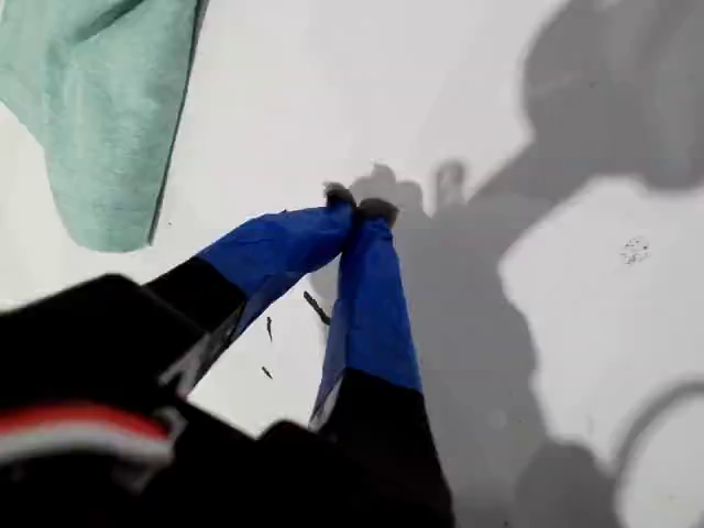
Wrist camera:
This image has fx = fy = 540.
Could you estimate how far the spot at pixel (647, 85) is from the camera?
A) 0.119 m B) 0.063 m C) 0.034 m D) 0.018 m
A
which one is more distant the spot at pixel (547, 350) or the spot at pixel (658, 215)
A) the spot at pixel (658, 215) B) the spot at pixel (547, 350)
B
If I'm looking through this camera, how far away is the spot at pixel (447, 33)?
A) 0.227 m B) 0.624 m C) 0.137 m D) 0.377 m
C
Looking at this photo, would you say the spot at pixel (518, 116) is nearer to the camera than the spot at pixel (466, 345)?
A) Yes B) No
A
How far back from the lens is the spot at pixel (491, 261)?
A) 0.072 m B) 0.105 m C) 0.153 m
C
How far is the spot at pixel (491, 261) located from the spot at pixel (647, 85)?
A) 0.057 m B) 0.027 m
A
Measure how far the spot at pixel (518, 116) and the spot at pixel (447, 33) are from each other. Report lengths in metres.
0.028 m
